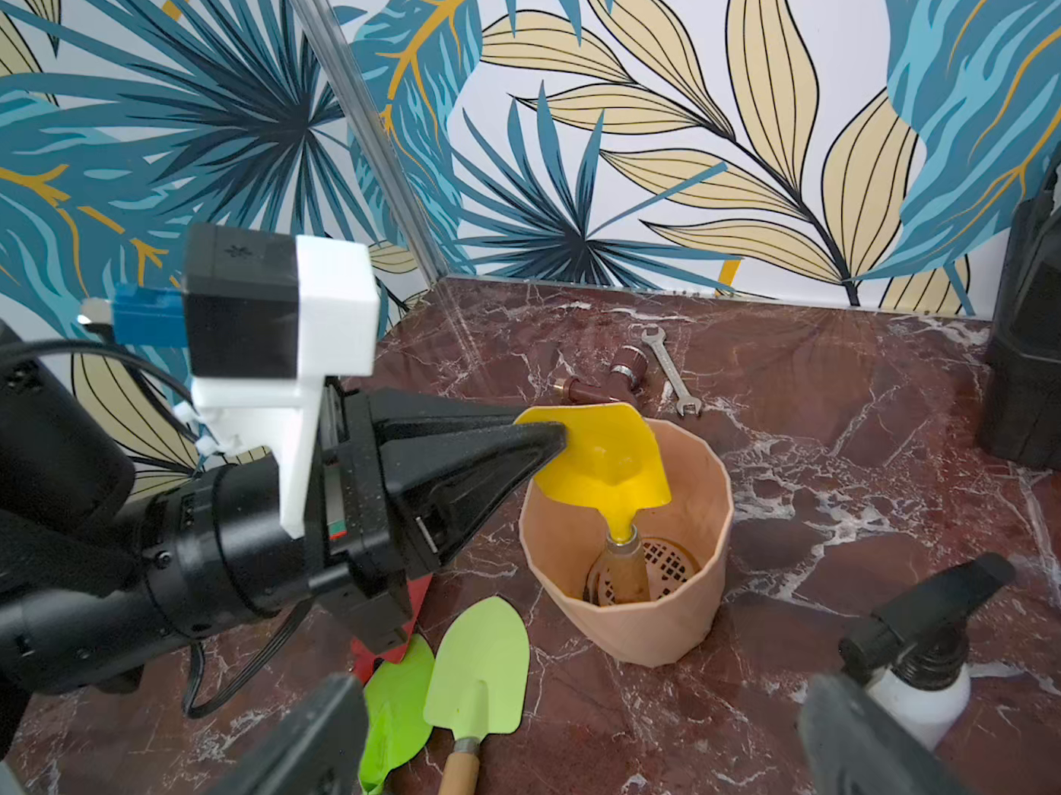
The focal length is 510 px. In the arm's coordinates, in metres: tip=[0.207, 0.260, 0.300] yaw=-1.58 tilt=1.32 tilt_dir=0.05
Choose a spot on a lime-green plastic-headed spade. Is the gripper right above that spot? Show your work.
Lime-green plastic-headed spade: pixel (481, 673)
Where the gripper would land: below the image
Offset right in the image ≈ -0.152 m
Offset up in the image ≈ 0.134 m
Image right, in the arm's axes = (cos(yaw), sin(yaw)) = (cos(-1.58), sin(-1.58)) = (-0.009, -1.000)
Image up, in the arm's axes = (-sin(yaw), cos(yaw)) = (1.000, -0.009)
Move = offset right × image right + offset up × image up = -0.152 × (-0.009, -1.000) + 0.134 × (1.000, -0.009) = (0.135, 0.151) m
Goal = tip + move = (0.207, 0.260) + (0.135, 0.151) = (0.342, 0.411) m
Length of the move = √(0.135² + 0.151²) = 0.203 m
Lined up (within 0.02 m)? 0.203 ≥ 0.02, so no
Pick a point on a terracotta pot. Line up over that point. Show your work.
Terracotta pot: pixel (648, 631)
Where the gripper would land: below the image
Offset right in the image ≈ -0.010 m
Offset up in the image ≈ 0.110 m
Image right, in the arm's axes = (cos(yaw), sin(yaw)) = (cos(-1.58), sin(-1.58)) = (-0.009, -1.000)
Image up, in the arm's axes = (-sin(yaw), cos(yaw)) = (1.000, -0.009)
Move = offset right × image right + offset up × image up = -0.010 × (-0.009, -1.000) + 0.110 × (1.000, -0.009) = (0.110, 0.009) m
Goal = tip + move = (0.207, 0.260) + (0.110, 0.009) = (0.317, 0.269) m
Length of the move = √(0.110² + 0.009²) = 0.110 m
Lined up to begin with (within 0.02 m)? 0.110 ≥ 0.02, so no
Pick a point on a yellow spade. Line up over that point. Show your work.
Yellow spade: pixel (607, 473)
Where the gripper would land: below the image
Offset right in the image ≈ -0.012 m
Offset up in the image ≈ 0.137 m
Image right, in the arm's axes = (cos(yaw), sin(yaw)) = (cos(-1.58), sin(-1.58)) = (-0.009, -1.000)
Image up, in the arm's axes = (-sin(yaw), cos(yaw)) = (1.000, -0.009)
Move = offset right × image right + offset up × image up = -0.012 × (-0.009, -1.000) + 0.137 × (1.000, -0.009) = (0.137, 0.011) m
Goal = tip + move = (0.207, 0.260) + (0.137, 0.011) = (0.344, 0.271) m
Length of the move = √(0.137² + 0.011²) = 0.137 m
Lined up to begin with (within 0.02 m)? 0.137 ≥ 0.02, so no
